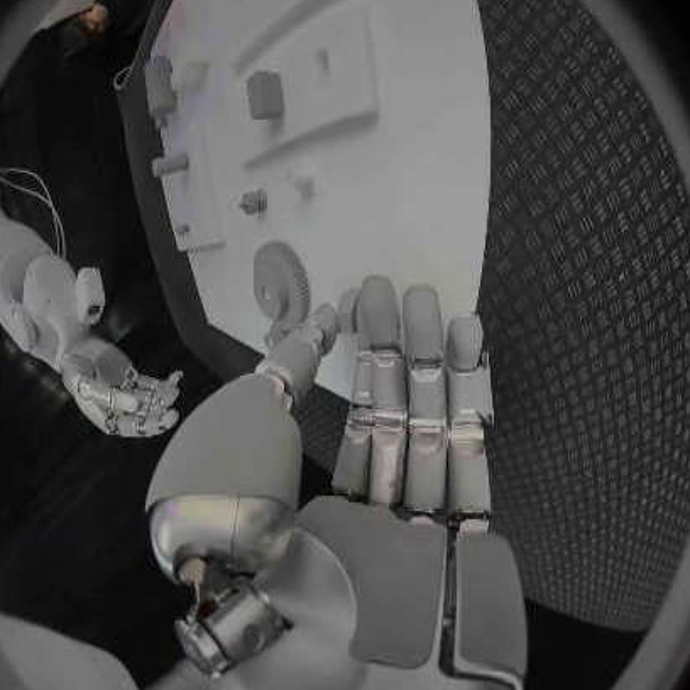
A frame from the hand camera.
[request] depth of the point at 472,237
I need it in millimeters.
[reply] about 97 mm
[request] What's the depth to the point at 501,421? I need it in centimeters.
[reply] about 12.2 cm
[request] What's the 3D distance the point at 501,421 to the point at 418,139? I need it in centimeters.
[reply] about 13.4 cm
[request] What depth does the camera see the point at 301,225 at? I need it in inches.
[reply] about 6.0 in
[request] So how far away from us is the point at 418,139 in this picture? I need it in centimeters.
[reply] about 9.1 cm
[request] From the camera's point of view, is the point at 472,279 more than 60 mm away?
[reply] yes
